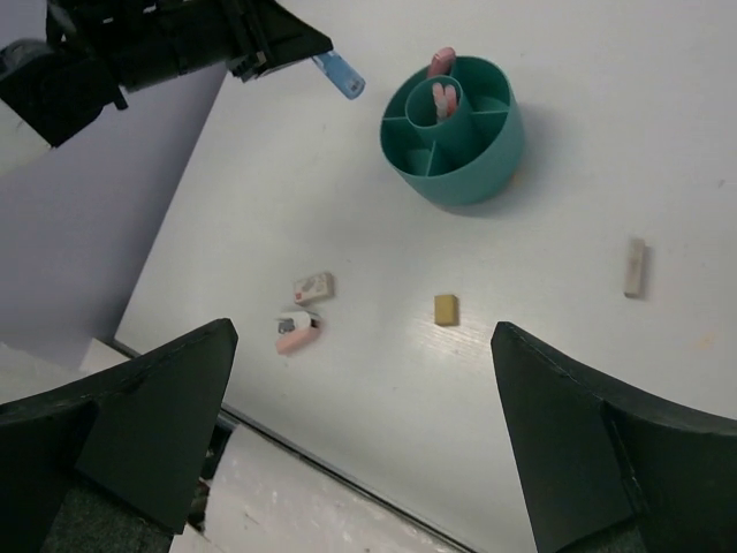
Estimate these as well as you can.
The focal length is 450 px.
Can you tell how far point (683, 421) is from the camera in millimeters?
70 millimeters

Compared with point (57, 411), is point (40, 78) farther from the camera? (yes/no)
yes

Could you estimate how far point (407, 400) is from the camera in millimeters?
507 millimeters

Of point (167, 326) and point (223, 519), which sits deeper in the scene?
point (167, 326)

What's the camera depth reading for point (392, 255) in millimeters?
570 millimeters

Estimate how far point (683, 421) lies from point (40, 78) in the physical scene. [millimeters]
429 millimeters

